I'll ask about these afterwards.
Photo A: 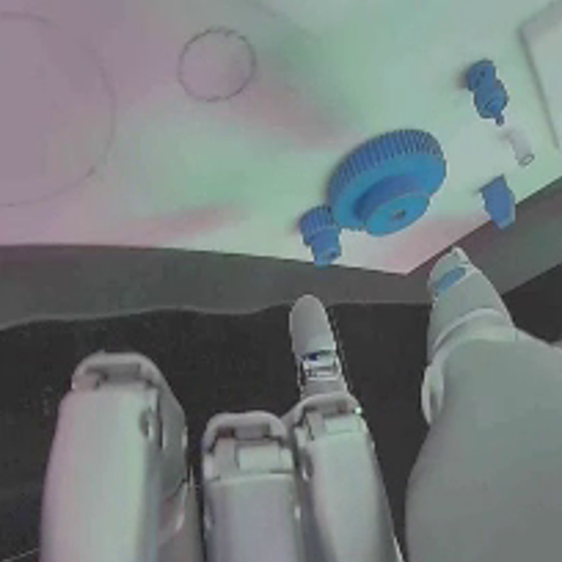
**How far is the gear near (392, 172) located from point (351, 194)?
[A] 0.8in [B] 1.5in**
[A] 0.8in

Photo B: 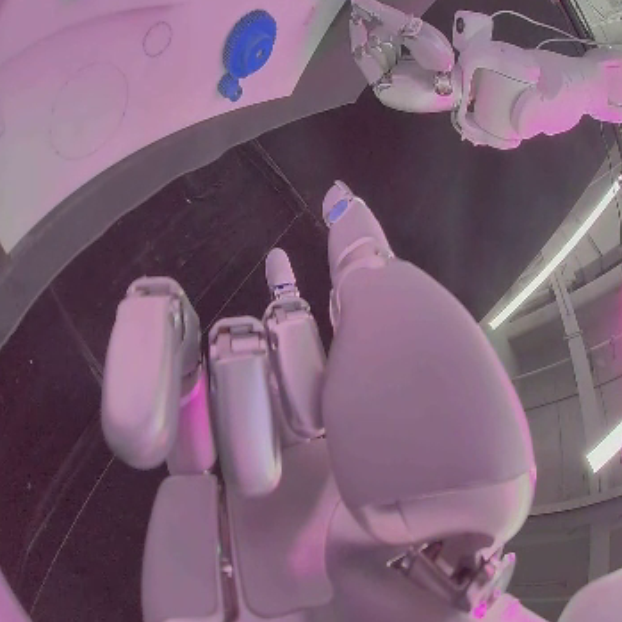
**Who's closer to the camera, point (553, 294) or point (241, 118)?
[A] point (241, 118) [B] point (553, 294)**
[A] point (241, 118)

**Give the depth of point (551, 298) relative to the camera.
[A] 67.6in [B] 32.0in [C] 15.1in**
[A] 67.6in

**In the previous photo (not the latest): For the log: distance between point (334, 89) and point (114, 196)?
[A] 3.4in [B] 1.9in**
[A] 3.4in

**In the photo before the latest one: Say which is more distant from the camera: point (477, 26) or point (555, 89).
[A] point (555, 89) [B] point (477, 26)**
[A] point (555, 89)

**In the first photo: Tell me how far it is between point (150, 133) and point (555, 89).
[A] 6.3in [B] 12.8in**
[A] 6.3in

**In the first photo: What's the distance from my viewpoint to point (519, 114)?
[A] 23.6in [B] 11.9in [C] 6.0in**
[C] 6.0in

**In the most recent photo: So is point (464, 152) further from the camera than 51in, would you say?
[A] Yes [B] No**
[B] No

